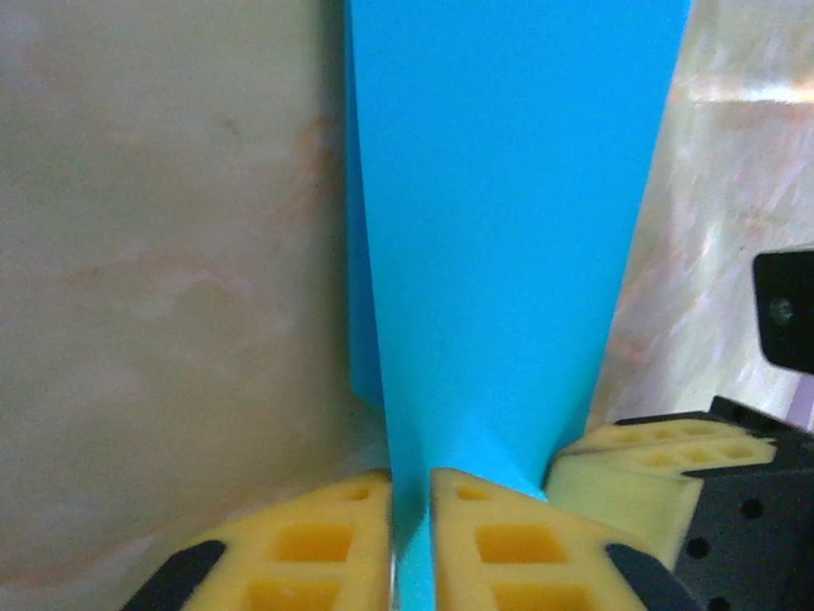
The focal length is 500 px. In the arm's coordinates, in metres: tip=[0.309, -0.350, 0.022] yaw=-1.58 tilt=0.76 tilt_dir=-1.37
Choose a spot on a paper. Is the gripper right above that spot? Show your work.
Paper: pixel (509, 191)
Where the gripper would land: (402, 454)
Offset right in the picture ≈ 0.031 m
Offset up in the picture ≈ 0.047 m
Picture right, in the arm's axes = (cos(yaw), sin(yaw)) = (cos(-1.58), sin(-1.58)) = (-0.009, -1.000)
Picture up, in the arm's axes = (-sin(yaw), cos(yaw)) = (1.000, -0.009)
Move = offset right × picture right + offset up × picture up = 0.031 × (-0.009, -1.000) + 0.047 × (1.000, -0.009) = (0.047, -0.031) m
Goal = tip + move = (0.309, -0.350) + (0.047, -0.031) = (0.356, -0.381) m
Distance to move = √(0.047² + (-0.031)²) = 0.056 m
Lined up (within 0.02 m)? 0.056 ≥ 0.02, so no
